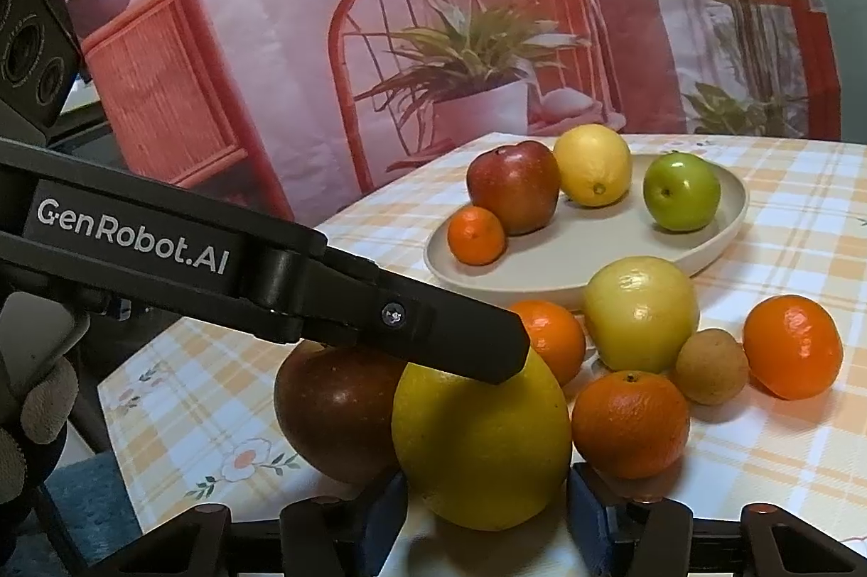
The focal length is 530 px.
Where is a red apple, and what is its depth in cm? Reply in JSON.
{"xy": [512, 182], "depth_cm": 31.2}
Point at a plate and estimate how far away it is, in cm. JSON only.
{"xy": [552, 262], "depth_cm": 30.4}
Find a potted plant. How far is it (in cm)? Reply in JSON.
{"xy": [473, 64], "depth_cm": 67.8}
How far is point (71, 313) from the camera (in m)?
0.101
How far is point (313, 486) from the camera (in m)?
0.213
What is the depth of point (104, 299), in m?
0.102
